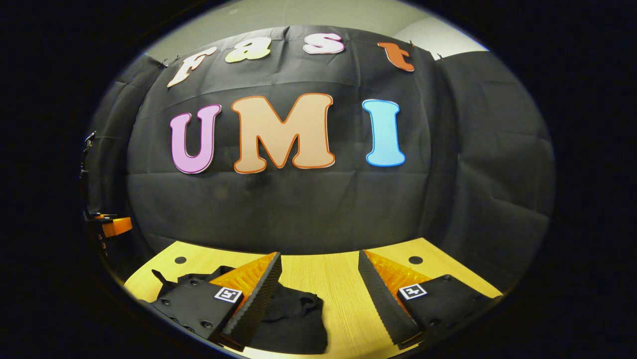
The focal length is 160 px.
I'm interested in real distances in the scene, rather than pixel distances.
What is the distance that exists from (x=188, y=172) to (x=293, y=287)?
62.3cm

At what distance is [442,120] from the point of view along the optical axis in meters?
0.519

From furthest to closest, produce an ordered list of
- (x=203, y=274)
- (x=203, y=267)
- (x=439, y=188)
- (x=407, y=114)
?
(x=439, y=188), (x=407, y=114), (x=203, y=267), (x=203, y=274)

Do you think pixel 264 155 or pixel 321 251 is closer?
pixel 264 155

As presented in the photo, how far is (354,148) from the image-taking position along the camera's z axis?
0.556 m

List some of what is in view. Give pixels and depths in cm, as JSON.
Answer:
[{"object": "wooden table", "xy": [338, 294], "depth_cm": 37.0}]

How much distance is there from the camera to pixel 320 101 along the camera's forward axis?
1.635 ft

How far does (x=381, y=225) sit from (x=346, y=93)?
1.996ft

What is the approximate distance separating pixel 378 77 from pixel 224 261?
105.7 centimetres

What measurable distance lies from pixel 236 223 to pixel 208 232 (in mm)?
159

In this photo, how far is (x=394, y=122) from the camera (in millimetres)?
531

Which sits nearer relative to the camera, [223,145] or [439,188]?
[223,145]

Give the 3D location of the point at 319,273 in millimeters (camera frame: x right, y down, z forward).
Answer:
(14, 286, 475)

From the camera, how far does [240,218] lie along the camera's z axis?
589 millimetres

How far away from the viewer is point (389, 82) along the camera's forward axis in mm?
492

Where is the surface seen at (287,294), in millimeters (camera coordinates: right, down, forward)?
(-71, 295, 353)

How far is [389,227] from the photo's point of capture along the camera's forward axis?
2.060 feet

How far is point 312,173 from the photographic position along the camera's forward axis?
1.871ft
